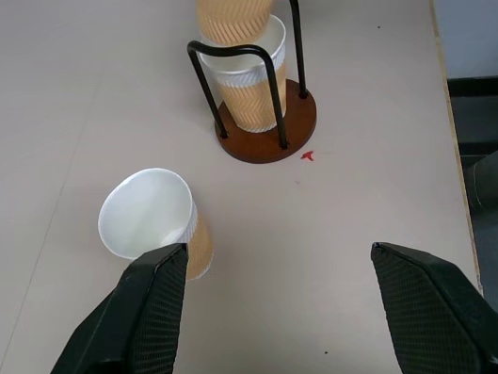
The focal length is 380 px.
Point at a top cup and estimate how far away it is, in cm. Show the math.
Pixel: (228, 23)
Edge pixels: (199, 23), (266, 23)
Apparent span = 266 - 199 = 67 px
True span: about 5.0 cm
Distance = focal length * true span / apparent span = 380 * 5.0 / 67 = 28.4 cm
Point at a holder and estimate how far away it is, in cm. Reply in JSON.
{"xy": [253, 148], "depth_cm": 36.5}
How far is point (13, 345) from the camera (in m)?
0.341
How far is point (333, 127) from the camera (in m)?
0.364
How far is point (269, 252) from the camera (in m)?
0.327
